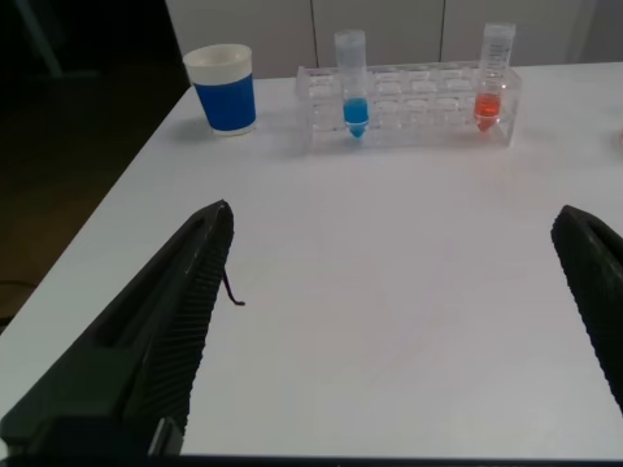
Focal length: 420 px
Prompt: The blue paper cup — how long is it in metres? Answer in JSON.
Response: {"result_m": 0.106}

Prompt: gripper aperture needed for the blue paper cup in metres? Answer in JSON.
Response: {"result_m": 0.063}

Prompt: camera to the blue paper cup distance pls
Report lengths in metres. Answer in JSON.
Response: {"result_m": 0.454}

